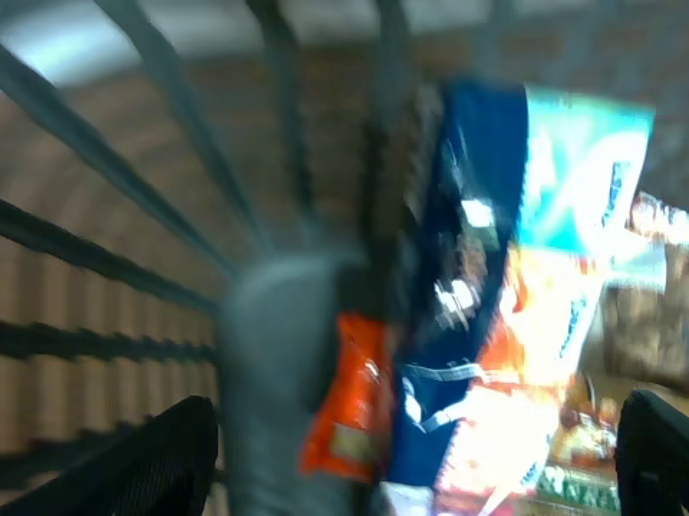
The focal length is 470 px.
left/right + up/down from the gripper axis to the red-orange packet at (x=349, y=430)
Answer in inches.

To center the red-orange packet at (x=349, y=430) on the tool axis, the gripper moves 0.7 inches left and 4.7 inches down.

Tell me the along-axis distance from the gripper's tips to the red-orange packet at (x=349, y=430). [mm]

Moving straight along its axis, the tool tip reaches the level of the red-orange packet at (x=349, y=430) after 111 millimeters.

